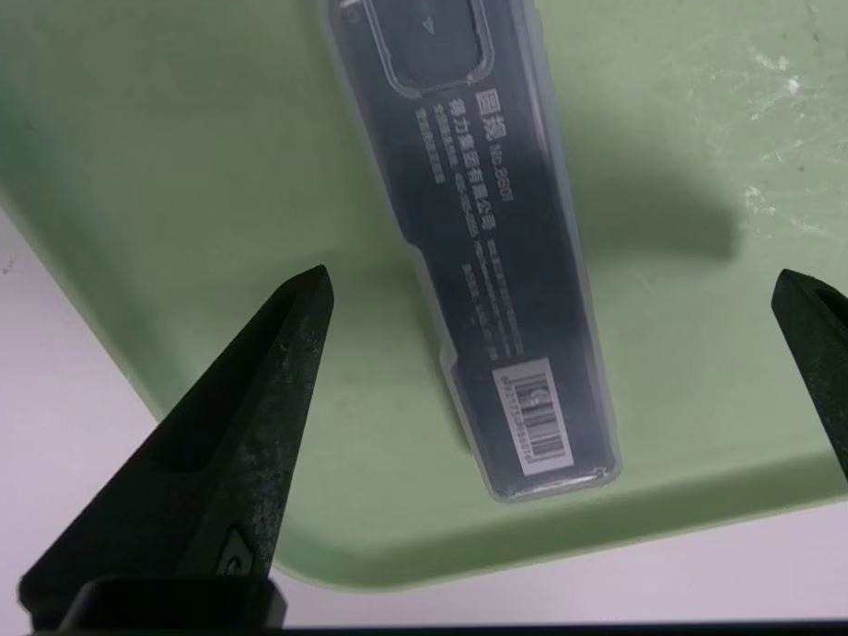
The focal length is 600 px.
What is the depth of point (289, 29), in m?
0.110
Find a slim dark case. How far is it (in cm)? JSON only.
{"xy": [491, 277], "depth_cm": 12.1}
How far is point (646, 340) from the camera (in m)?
0.149
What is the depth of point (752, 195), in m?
0.132
